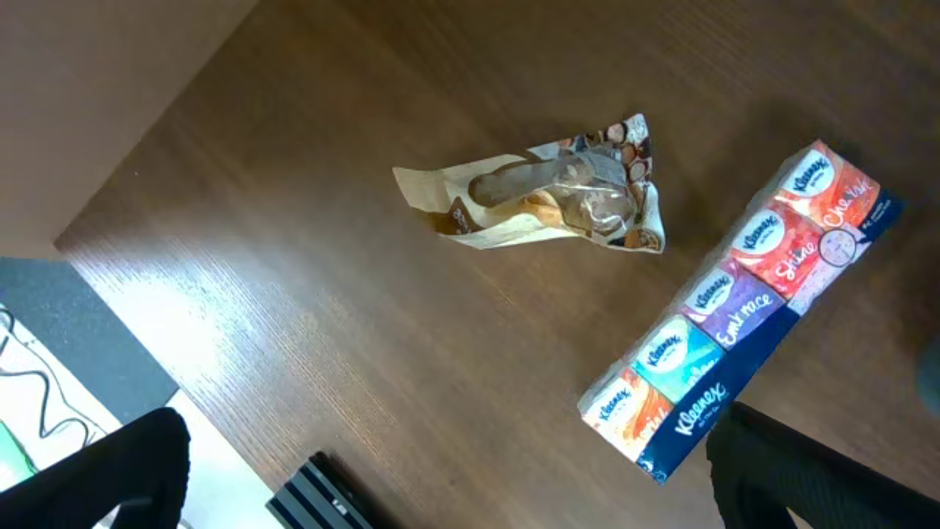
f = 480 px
If this shot were printed on clear film and looked at from the front, would the long tissue pack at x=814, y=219 appear on the left or right of the brown snack packet at x=566, y=190?
Answer: right
If you had to point to where the long tissue pack isn't, would you point right or left of centre?
Answer: left
